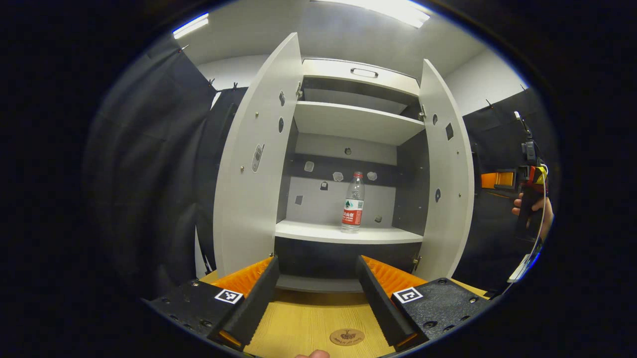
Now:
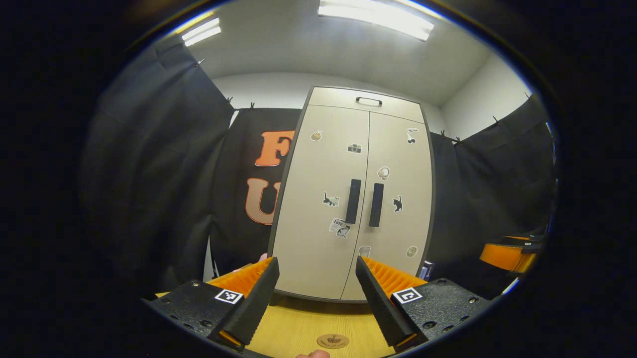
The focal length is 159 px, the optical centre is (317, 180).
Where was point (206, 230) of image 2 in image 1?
[192, 220]
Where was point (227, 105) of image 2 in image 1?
[209, 86]
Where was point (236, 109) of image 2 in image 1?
[218, 91]
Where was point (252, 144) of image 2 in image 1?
hidden
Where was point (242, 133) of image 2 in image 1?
[224, 114]
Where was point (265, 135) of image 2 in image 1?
hidden
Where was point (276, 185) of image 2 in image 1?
hidden
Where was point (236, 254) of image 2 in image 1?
hidden
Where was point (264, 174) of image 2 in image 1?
hidden
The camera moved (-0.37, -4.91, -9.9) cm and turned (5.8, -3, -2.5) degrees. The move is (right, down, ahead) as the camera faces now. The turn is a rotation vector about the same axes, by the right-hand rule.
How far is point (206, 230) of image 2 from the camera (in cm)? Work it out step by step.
Match in image 1: (192, 220)
Lens distortion: too large to triangulate
Estimated depth ~ 78.9 cm
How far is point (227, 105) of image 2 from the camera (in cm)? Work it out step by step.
Match in image 1: (209, 86)
Lens distortion: too large to triangulate
Estimated depth ~ 97.3 cm
